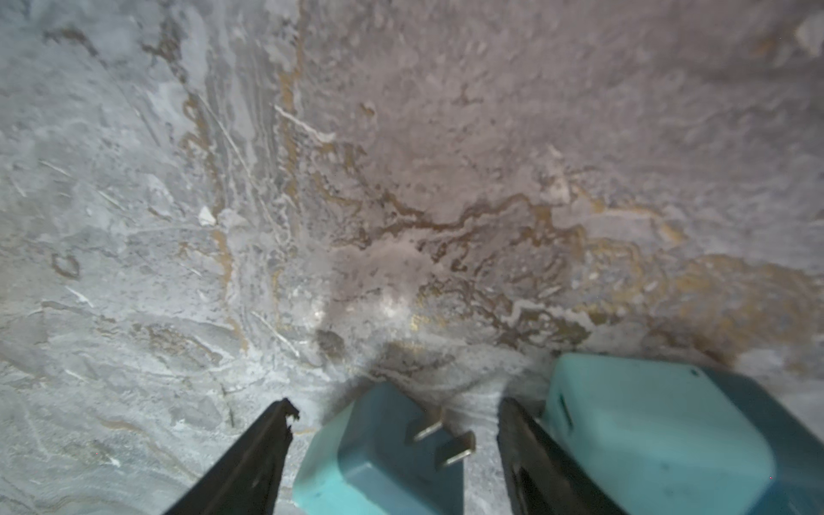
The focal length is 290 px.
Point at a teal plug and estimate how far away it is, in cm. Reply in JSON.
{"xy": [382, 464], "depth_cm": 8.1}
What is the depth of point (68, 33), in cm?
7.9
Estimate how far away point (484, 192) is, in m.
0.073
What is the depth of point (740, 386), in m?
0.072
